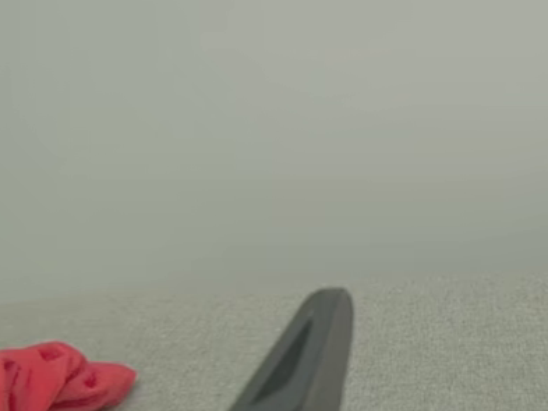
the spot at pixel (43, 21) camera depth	740mm.
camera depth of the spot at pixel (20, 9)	741mm.
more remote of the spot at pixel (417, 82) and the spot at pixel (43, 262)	The spot at pixel (43, 262).
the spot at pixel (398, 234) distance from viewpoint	733mm.
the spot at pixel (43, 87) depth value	766mm.
